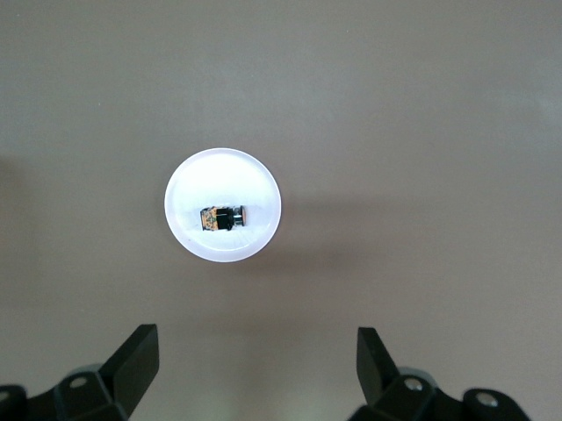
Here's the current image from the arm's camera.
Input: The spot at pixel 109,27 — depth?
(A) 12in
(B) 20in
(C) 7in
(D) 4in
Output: B
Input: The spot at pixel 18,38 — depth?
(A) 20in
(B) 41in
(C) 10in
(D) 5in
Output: A
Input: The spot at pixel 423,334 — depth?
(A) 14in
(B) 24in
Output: B
